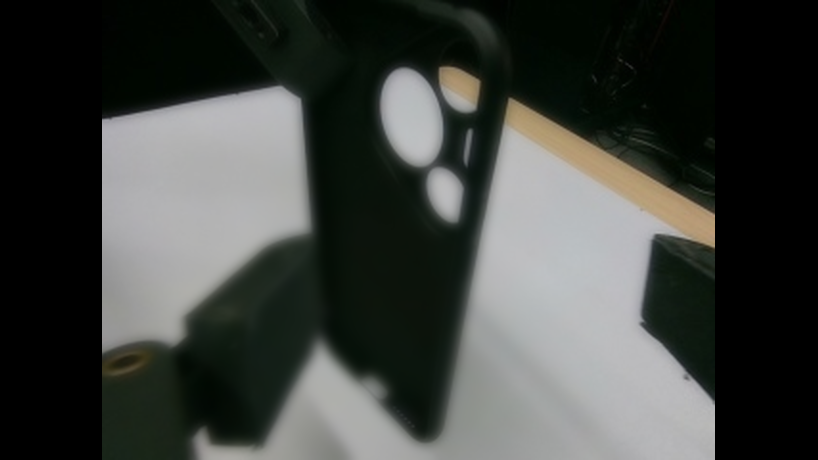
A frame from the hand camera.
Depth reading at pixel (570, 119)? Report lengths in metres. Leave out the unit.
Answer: 1.583
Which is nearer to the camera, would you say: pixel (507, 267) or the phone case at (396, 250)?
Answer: phone case at (396, 250)
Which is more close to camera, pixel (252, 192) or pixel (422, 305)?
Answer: pixel (422, 305)
